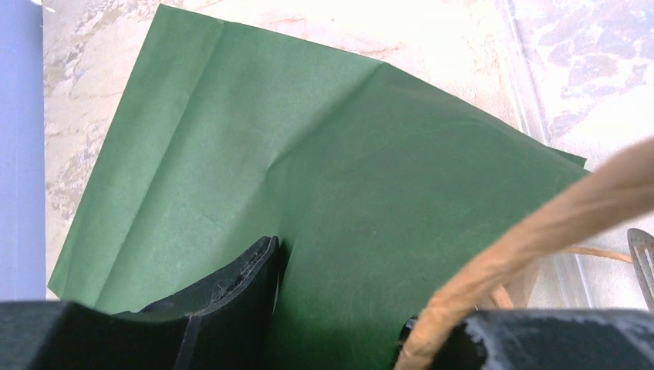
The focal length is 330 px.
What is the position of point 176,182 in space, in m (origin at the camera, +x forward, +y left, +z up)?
(0.212, 0.099, 0.004)

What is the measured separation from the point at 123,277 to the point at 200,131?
10.6 centimetres

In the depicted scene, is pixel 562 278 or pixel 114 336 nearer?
pixel 114 336

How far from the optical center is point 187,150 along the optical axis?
21.5 cm

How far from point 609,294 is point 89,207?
0.350m

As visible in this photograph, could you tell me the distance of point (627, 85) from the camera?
0.221 metres

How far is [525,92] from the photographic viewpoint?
0.241 m

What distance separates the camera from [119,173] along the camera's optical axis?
0.747 ft

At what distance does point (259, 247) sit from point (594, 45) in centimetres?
26.5

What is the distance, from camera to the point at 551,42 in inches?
9.41

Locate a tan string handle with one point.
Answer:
[555, 209]

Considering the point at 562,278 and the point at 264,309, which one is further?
the point at 562,278

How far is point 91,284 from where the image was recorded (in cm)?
21.9

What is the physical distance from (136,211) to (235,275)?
0.161m

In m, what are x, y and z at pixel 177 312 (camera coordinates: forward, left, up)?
(0.066, 0.031, -0.025)

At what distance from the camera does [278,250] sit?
0.137 meters

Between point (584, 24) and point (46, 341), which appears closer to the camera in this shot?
point (46, 341)

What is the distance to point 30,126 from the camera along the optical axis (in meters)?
0.431
